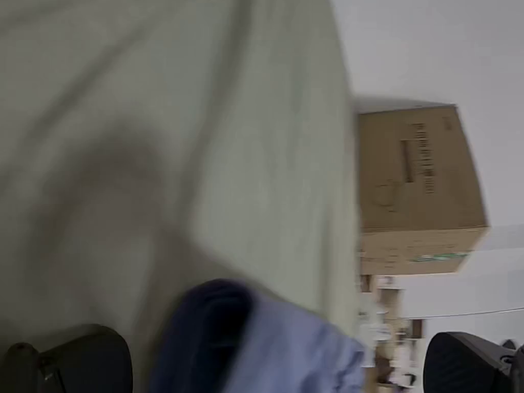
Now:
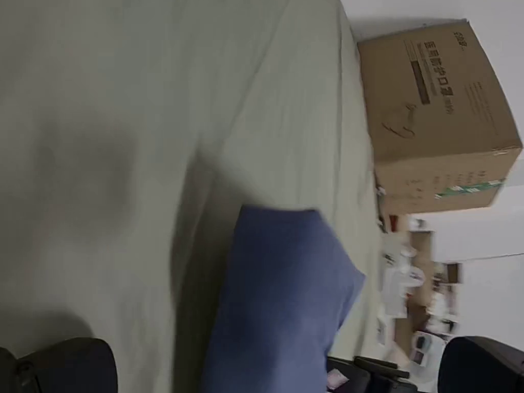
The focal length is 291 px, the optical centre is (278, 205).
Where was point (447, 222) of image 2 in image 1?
[416, 282]
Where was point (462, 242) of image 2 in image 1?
[428, 301]
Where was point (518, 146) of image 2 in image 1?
[485, 226]
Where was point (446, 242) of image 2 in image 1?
[412, 300]
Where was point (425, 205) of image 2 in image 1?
[398, 268]
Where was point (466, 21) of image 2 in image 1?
[454, 107]
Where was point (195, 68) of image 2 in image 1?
[286, 206]
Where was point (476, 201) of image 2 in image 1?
[444, 267]
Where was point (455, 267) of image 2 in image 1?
[419, 323]
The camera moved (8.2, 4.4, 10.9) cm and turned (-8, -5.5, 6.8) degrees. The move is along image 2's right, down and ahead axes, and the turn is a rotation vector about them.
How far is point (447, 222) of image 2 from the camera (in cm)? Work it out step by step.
Match in image 1: (416, 282)
Lens distortion: too large to triangulate
Estimated depth ≈ 275.8 cm
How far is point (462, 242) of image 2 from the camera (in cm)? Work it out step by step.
Match in image 1: (428, 301)
Lens distortion: too large to triangulate
Estimated depth ≈ 264.1 cm
